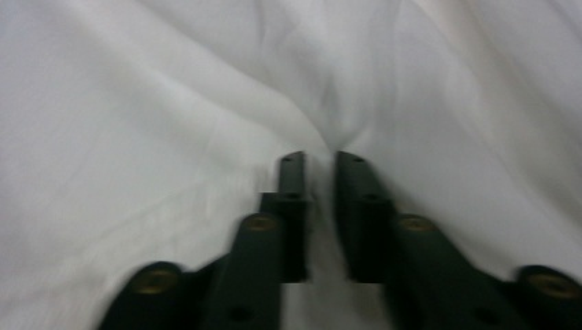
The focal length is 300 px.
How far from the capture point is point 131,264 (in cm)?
10.5

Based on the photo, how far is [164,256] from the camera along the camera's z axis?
0.106 m

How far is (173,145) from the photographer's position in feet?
0.457

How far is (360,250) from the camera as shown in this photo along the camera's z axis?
79 mm

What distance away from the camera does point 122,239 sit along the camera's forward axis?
0.113 m

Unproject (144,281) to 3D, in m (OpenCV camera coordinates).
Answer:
(-0.029, 0.023, 0.059)

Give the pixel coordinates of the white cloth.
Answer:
(170,103)

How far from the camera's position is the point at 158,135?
14.4 centimetres

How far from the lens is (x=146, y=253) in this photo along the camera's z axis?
0.108 m

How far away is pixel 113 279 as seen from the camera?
103 millimetres

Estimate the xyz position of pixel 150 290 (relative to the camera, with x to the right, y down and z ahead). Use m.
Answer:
(-0.027, 0.024, 0.057)
